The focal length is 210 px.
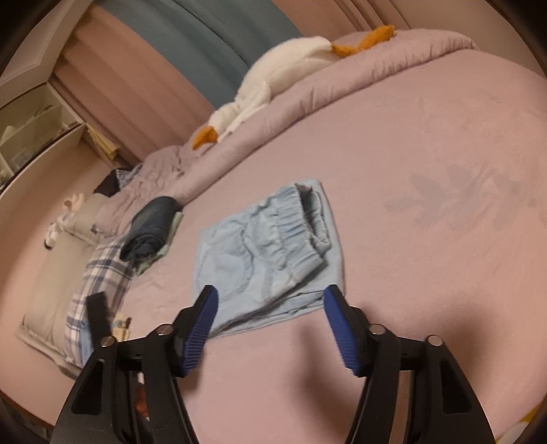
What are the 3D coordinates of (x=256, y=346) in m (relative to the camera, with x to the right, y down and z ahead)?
(-0.015, 0.107, 0.178)

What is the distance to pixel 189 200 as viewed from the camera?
2.115ft

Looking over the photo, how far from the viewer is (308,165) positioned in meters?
0.320

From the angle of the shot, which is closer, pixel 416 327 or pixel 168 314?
pixel 416 327

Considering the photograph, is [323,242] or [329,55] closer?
[323,242]

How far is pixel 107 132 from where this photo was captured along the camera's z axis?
100.8 centimetres

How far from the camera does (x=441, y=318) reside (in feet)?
0.313

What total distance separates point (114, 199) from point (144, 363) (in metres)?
1.069

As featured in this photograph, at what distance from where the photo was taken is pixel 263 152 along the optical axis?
49.5 centimetres

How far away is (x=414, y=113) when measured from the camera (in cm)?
23.0

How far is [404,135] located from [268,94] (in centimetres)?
49.0

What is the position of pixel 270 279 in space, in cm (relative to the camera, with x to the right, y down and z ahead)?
(-0.2, 4.2, 18.5)

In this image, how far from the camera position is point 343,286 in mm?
158

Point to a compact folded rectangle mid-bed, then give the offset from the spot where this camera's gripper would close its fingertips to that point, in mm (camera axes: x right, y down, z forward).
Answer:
[427, 171], offset (158, -100, 37)

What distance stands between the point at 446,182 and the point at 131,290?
799 millimetres

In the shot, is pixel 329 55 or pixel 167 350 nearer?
pixel 167 350

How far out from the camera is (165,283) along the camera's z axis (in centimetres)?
40.0

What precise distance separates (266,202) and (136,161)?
1.448 metres
